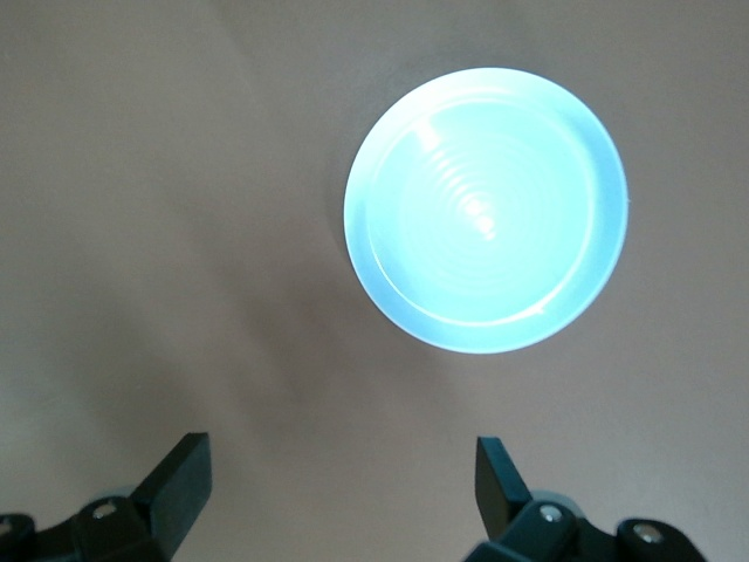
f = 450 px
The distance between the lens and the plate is 12 inches.
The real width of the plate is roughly 7 inches.
